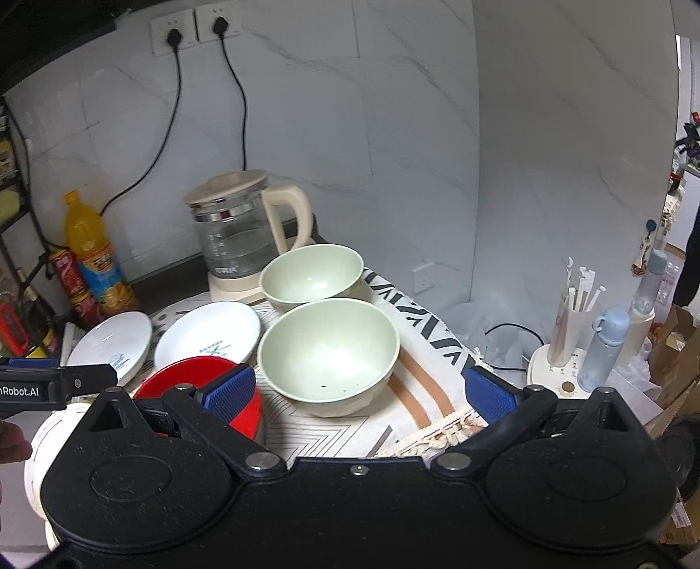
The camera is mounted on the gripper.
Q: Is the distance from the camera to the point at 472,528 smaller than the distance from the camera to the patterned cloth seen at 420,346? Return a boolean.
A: true
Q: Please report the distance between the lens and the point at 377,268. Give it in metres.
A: around 0.914 m
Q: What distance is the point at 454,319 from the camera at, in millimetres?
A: around 1065 mm
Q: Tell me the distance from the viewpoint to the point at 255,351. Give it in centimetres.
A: around 44.0 cm
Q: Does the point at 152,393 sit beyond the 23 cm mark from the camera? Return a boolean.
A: true
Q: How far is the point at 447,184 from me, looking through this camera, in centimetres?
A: around 89.6 cm
